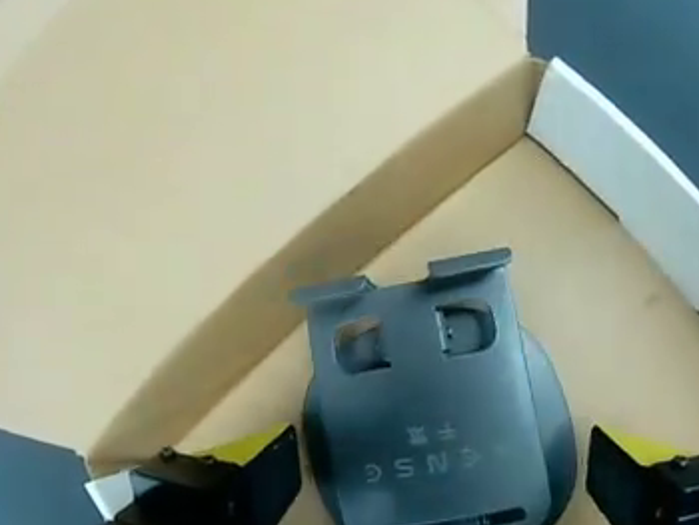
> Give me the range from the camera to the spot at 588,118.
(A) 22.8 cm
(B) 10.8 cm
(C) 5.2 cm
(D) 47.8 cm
(B)
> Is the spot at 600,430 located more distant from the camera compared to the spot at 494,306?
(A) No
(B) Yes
(A)
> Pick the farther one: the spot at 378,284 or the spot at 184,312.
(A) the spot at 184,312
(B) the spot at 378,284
(B)
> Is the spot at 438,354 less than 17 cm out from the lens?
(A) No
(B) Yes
(B)
